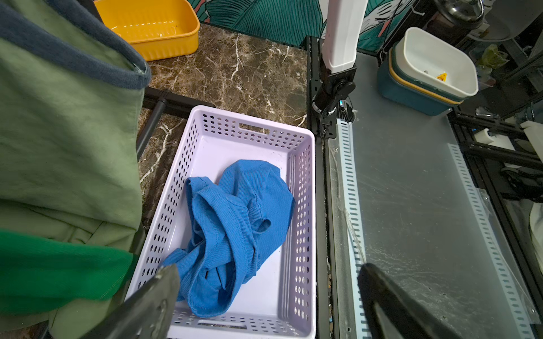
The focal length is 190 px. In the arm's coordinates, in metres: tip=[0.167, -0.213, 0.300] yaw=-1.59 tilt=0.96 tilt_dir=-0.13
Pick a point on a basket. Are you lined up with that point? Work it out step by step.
Basket: pixel (272, 310)
Spot straight below the gripper: (243, 270)
Offset right in the picture ≈ 0.056 m
Offset up in the picture ≈ -0.058 m
Picture right, in the arm's axes = (cos(yaw), sin(yaw)) = (cos(-1.59), sin(-1.59)) = (-0.019, -1.000)
Picture up, in the arm's axes = (-sin(yaw), cos(yaw)) = (1.000, -0.019)
Move = offset right · picture right + offset up · picture up = 0.056 · (-0.019, -1.000) + (-0.058) · (1.000, -0.019) = (-0.059, -0.055) m
Goal = tip + move = (0.167, -0.213) + (-0.059, -0.055) = (0.108, -0.268) m
Length of the move = √((-0.059)² + (-0.055)²) = 0.081 m
Lined up (within 0.02 m)? 0.081 ≥ 0.02, so no
